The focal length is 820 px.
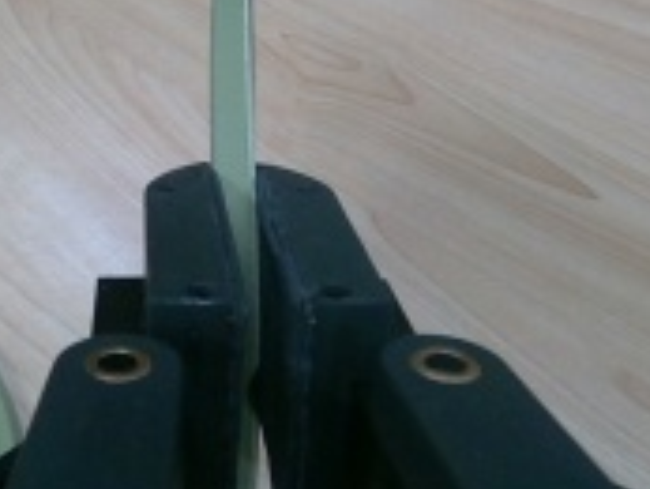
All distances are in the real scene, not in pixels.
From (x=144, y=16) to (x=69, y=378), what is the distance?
300 millimetres

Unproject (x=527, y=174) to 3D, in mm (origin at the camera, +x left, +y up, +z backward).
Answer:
(-69, 25, -307)

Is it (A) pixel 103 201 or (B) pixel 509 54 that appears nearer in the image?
(A) pixel 103 201

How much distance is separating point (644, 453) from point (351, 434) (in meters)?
0.20

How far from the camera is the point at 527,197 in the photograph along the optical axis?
0.30m

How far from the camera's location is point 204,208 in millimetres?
98

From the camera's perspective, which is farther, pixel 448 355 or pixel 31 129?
pixel 31 129

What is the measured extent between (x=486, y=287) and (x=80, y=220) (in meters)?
0.14

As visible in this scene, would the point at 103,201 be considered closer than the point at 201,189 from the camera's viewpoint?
No

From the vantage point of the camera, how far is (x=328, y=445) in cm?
8.3

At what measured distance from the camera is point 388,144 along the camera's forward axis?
31.3 centimetres

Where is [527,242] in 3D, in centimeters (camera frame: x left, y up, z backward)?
(-6.6, 0.1, -29.5)

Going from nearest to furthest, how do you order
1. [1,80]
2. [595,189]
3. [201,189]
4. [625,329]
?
1. [201,189]
2. [625,329]
3. [595,189]
4. [1,80]

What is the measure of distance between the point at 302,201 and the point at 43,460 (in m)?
0.05

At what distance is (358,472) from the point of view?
0.09 meters

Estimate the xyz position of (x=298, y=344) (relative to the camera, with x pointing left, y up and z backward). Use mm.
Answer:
(3, -9, -81)

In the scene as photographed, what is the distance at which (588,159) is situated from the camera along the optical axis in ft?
1.01

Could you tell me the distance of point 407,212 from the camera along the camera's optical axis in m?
0.30

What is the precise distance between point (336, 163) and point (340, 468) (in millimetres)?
230

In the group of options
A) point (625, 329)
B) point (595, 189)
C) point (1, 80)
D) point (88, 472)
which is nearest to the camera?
point (88, 472)

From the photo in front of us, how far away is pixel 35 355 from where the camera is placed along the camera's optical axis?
0.898 feet

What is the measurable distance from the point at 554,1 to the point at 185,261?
29.5 centimetres

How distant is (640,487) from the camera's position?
0.26 meters
